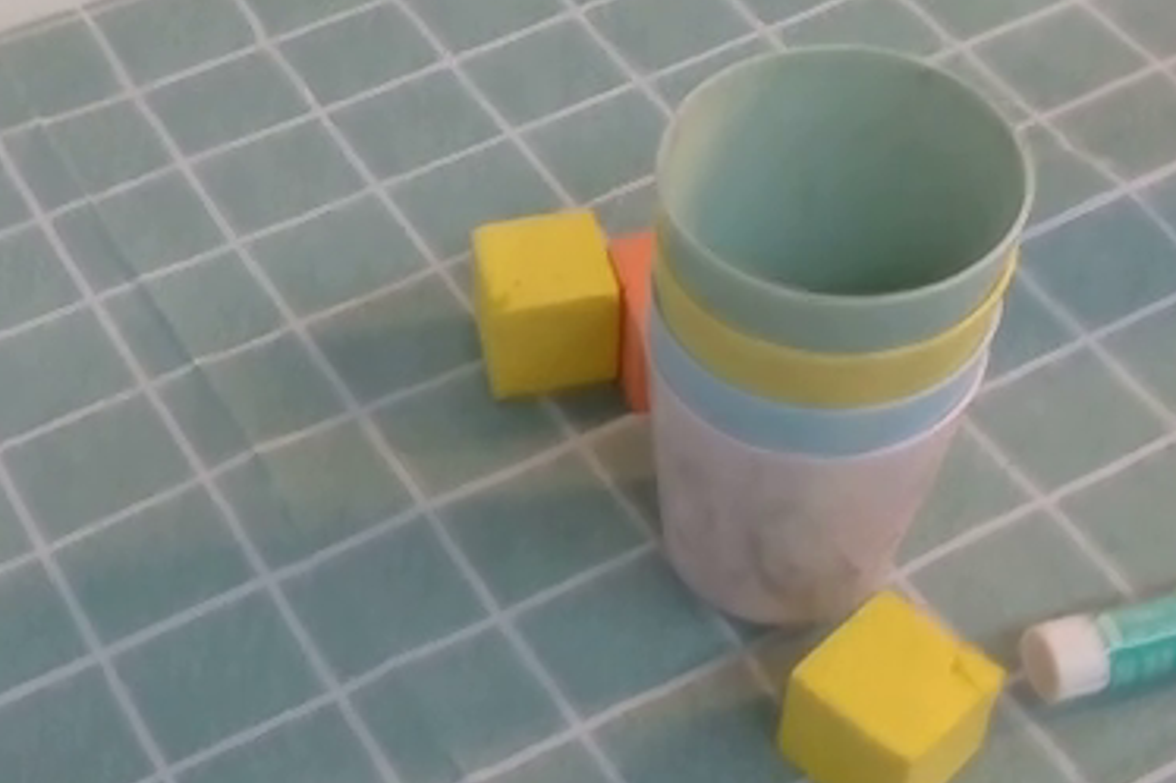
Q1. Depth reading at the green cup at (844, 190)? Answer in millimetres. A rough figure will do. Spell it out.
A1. four hundred twenty-three millimetres

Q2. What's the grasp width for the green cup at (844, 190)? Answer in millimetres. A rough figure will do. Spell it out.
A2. seventy-three millimetres

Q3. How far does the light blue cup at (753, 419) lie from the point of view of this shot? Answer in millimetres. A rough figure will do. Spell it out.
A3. four hundred four millimetres

